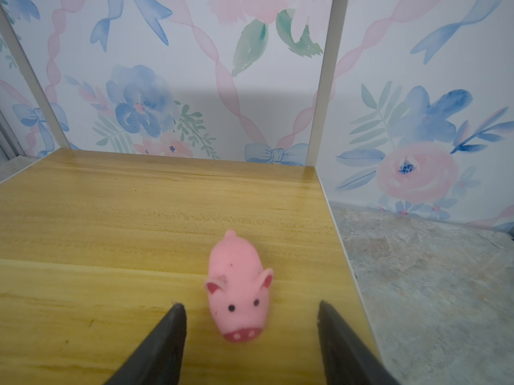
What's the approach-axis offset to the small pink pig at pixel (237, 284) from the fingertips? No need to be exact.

0.01 metres

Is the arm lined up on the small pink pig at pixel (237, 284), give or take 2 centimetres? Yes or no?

Yes

